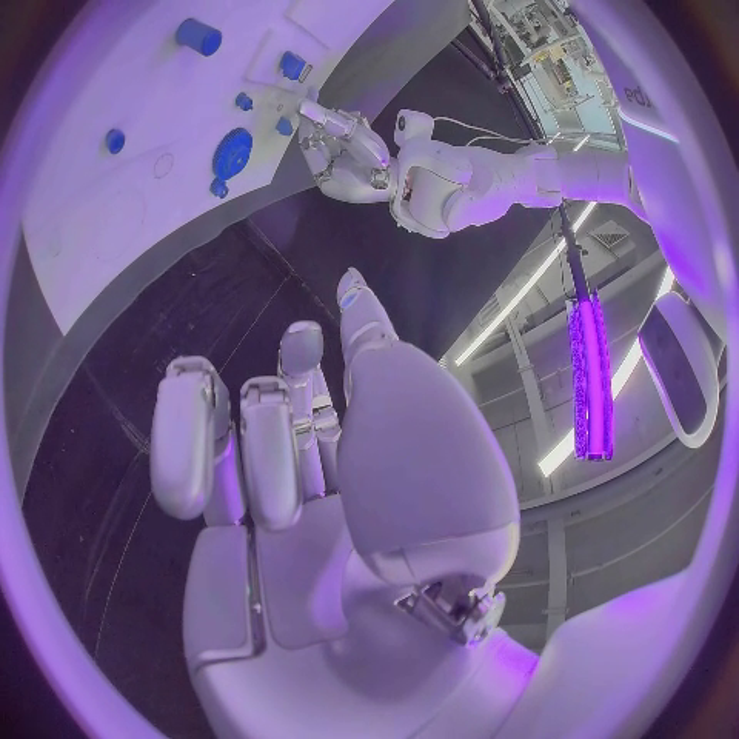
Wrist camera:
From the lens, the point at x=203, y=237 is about 263 mm away.
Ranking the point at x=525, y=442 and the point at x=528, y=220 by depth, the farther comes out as the point at x=525, y=442.
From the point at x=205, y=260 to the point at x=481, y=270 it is 1472 mm.
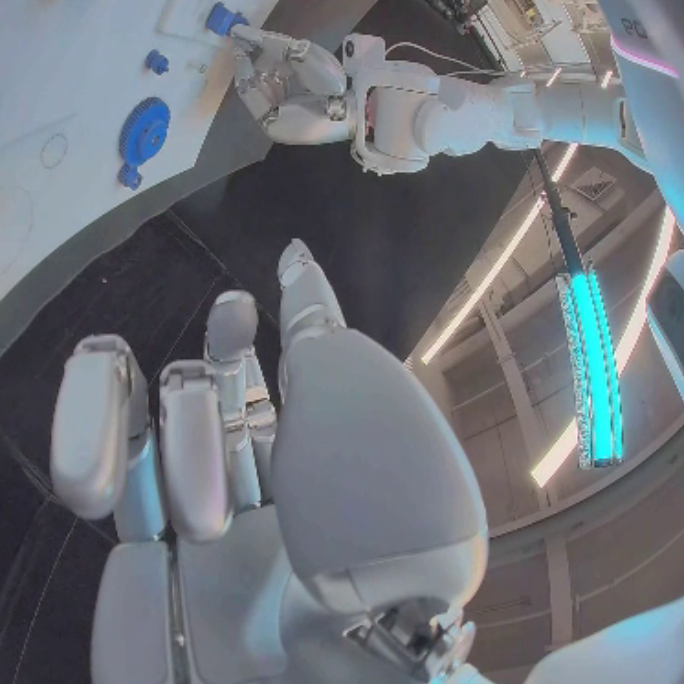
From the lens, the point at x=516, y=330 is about 2736 mm away.
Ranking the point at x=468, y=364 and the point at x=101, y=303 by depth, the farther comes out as the point at x=468, y=364.
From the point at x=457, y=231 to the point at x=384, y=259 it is 470 mm.
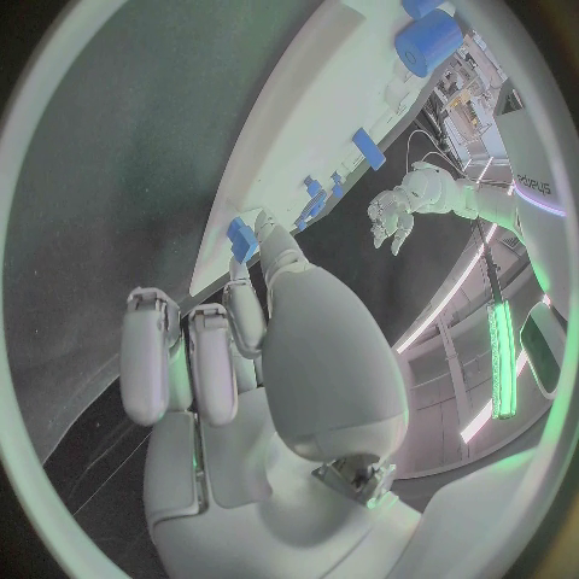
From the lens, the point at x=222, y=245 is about 143 mm away.
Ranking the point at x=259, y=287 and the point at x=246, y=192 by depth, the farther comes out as the point at x=259, y=287.
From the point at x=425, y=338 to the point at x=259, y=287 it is 3250 mm.
